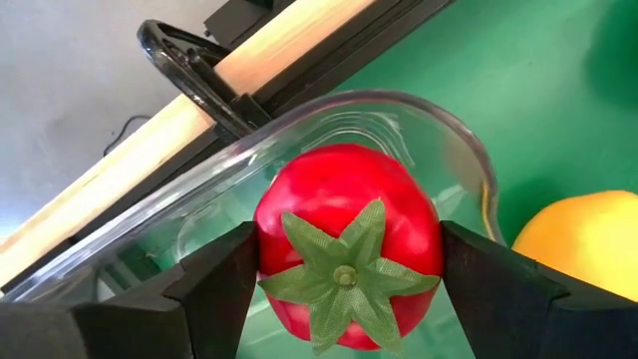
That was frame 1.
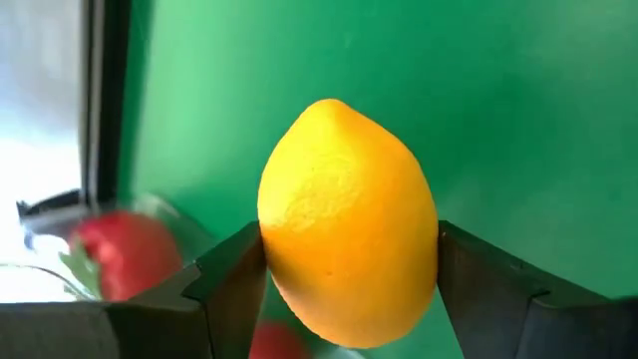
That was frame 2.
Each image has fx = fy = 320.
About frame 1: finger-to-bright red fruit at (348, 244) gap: 2 cm
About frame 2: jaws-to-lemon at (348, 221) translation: left: 0 cm, up: 2 cm, back: 2 cm
